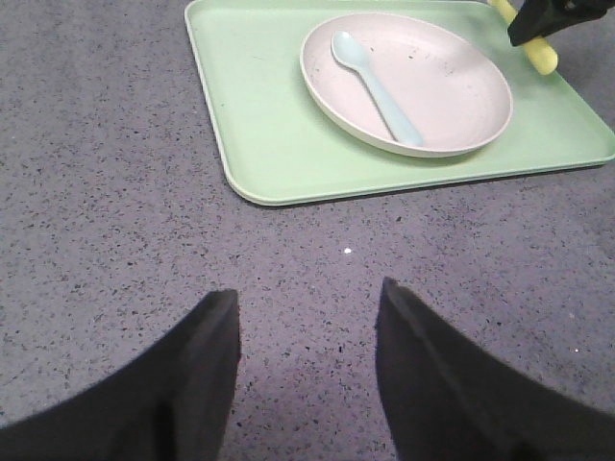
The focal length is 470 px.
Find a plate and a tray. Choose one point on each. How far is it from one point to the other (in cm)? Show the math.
Plate: at (454, 93), depth: about 46.4 cm
Tray: at (284, 154), depth: about 37.9 cm
Difference across the image: about 17.6 cm
Depth difference = 46.4 - 37.9 = 8.5 cm
Distance = sqrt(difference across the image^2 + depth difference^2) = sqrt(17.6^2 + 8.5^2) = 19.5 cm
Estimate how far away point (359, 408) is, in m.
0.270
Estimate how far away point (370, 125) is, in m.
0.411
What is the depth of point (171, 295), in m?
0.291
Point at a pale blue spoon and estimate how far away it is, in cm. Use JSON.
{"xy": [349, 53], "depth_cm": 45.9}
